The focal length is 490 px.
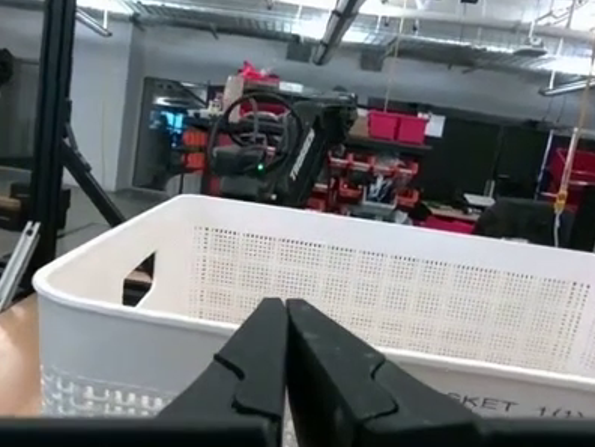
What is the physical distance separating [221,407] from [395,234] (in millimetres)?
368

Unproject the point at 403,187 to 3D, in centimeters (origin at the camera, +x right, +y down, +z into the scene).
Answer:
(43.6, -15.1, 212.7)

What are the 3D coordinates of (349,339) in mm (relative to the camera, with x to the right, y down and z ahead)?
(8, 19, 82)

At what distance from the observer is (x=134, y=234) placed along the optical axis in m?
0.248

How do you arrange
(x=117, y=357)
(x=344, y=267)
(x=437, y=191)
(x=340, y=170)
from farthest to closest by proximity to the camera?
(x=437, y=191), (x=340, y=170), (x=344, y=267), (x=117, y=357)

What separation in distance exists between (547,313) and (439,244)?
4.14 inches

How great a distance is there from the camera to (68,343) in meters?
0.136

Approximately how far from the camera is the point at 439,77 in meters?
4.240

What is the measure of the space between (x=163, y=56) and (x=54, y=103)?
4.104 m

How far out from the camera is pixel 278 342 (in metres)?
0.080

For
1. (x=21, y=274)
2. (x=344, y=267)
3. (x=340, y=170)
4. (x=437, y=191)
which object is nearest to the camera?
(x=344, y=267)

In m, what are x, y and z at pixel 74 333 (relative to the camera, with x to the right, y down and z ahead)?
(-0.066, 0.032, 0.135)

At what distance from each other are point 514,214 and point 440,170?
116.5 cm

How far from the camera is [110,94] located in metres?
4.390

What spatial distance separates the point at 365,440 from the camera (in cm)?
5.6

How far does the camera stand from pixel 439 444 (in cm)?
4.0

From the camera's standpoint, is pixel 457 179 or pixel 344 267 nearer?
pixel 344 267

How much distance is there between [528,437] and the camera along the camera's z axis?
36mm

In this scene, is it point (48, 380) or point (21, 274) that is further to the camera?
point (21, 274)

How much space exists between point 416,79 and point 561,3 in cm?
110.9

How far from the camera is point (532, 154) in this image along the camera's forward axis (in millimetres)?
3780

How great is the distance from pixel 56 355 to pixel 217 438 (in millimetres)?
127

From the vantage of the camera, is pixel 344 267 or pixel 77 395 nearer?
pixel 77 395
